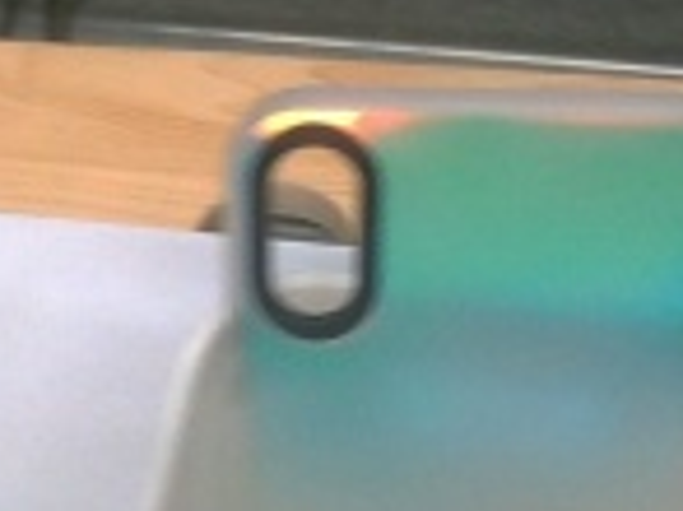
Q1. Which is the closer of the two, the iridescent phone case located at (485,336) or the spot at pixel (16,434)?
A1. Closer: the iridescent phone case located at (485,336)

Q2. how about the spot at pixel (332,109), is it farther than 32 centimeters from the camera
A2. No

